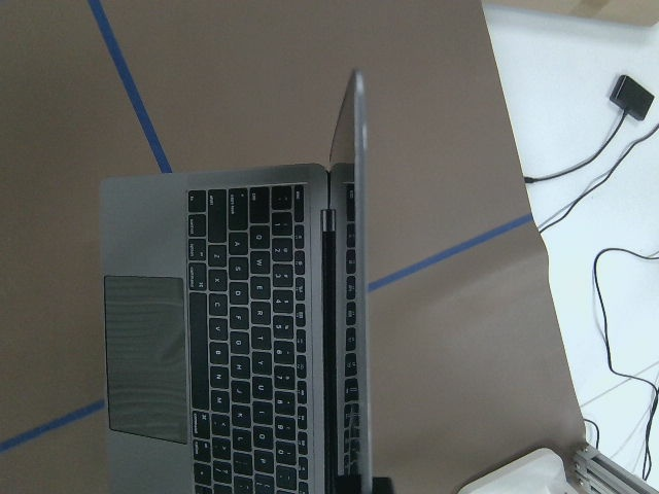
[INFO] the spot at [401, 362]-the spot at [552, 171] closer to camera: spot at [401, 362]
